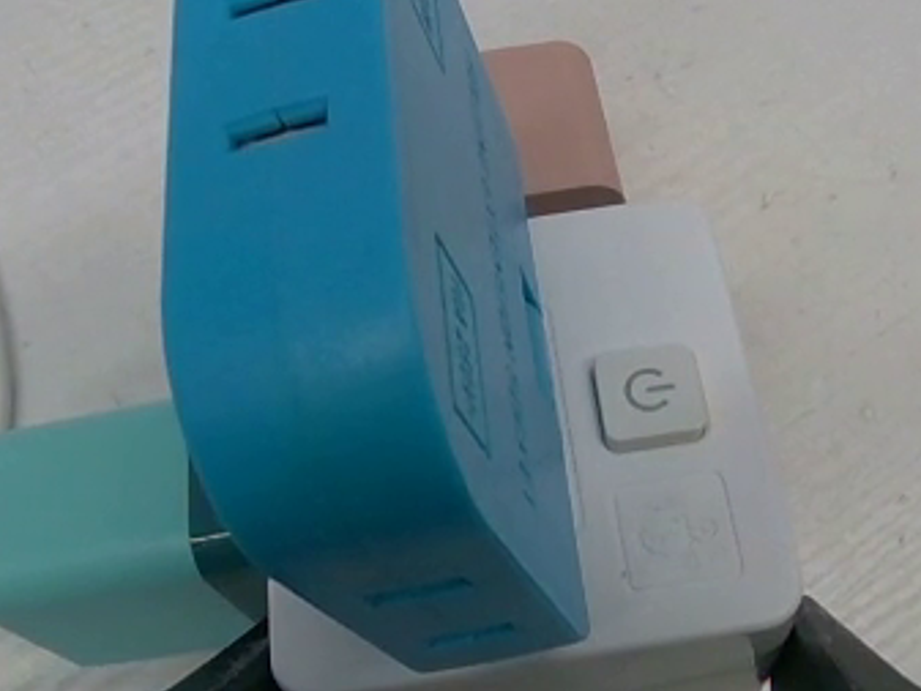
- If the camera turned away from the teal plug at (80, 539) by mistake, from which edge of the view would the teal plug at (80, 539) leave, right or left?
- left
- Reading the photo right to left like a line of Arabic text, do you come to the white cube socket before or after the photo's centre?
- before
- Answer true or false: in the wrist camera view, the gripper is to the left of the teal plug at (80, 539).
- false
- To slide the blue plug at (340, 238) until it touches the pinkish-brown plug at (558, 116), which way, left or right, must the blue plug at (340, 238) be pushed as seen in the image?
- right
- In image terms, which way, right or left, should the gripper shift to go from the white cube socket over to the blue plug at (340, 238)?
- left
- Should the photographer's focus distance for the blue plug at (340, 238) be set farther or nearer compared with that for the pinkish-brown plug at (558, 116)?
- nearer
